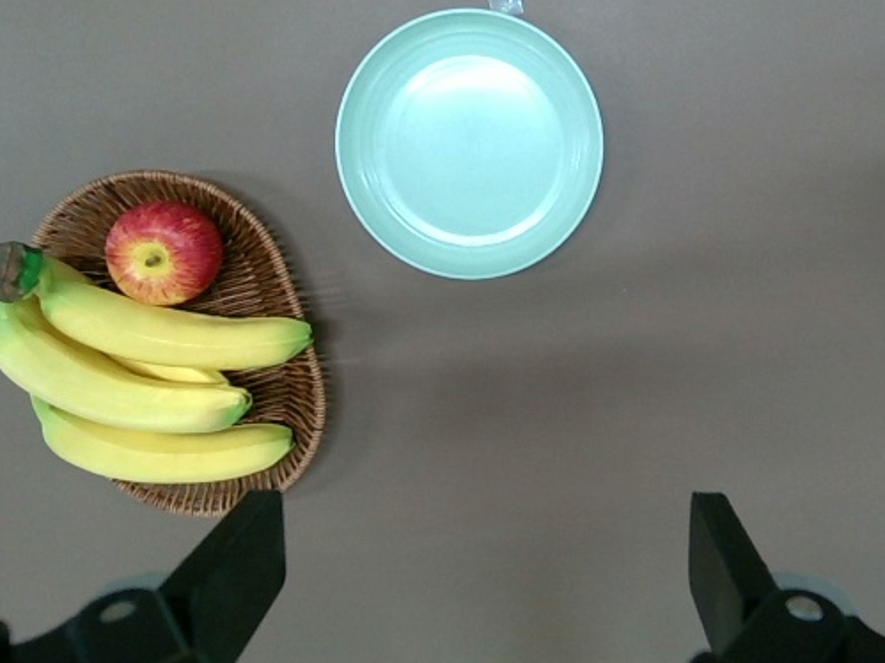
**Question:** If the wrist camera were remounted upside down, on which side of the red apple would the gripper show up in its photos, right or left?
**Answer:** Left.

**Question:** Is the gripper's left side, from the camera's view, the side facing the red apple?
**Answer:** Yes.

